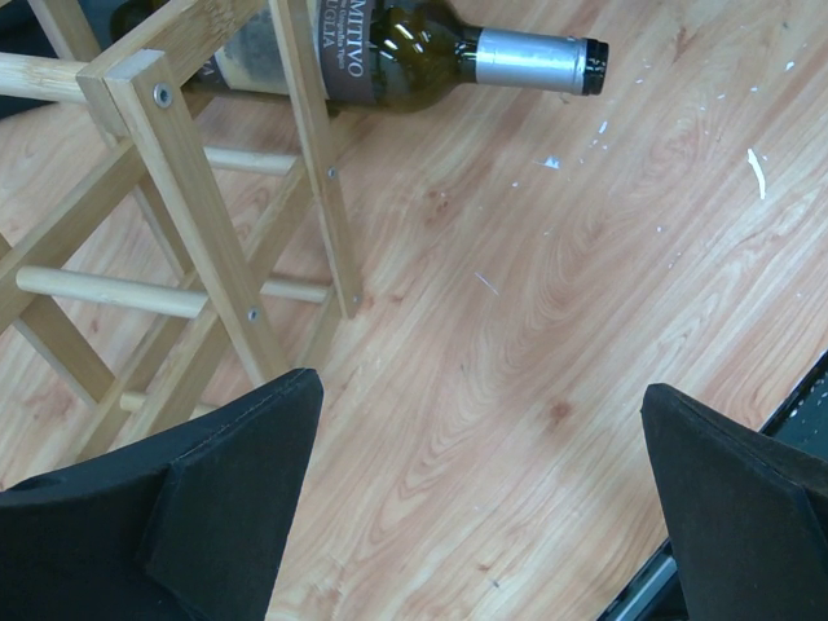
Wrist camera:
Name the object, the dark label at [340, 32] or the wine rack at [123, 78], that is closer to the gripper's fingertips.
wine rack
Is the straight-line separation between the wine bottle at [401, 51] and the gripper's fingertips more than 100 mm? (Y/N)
Y
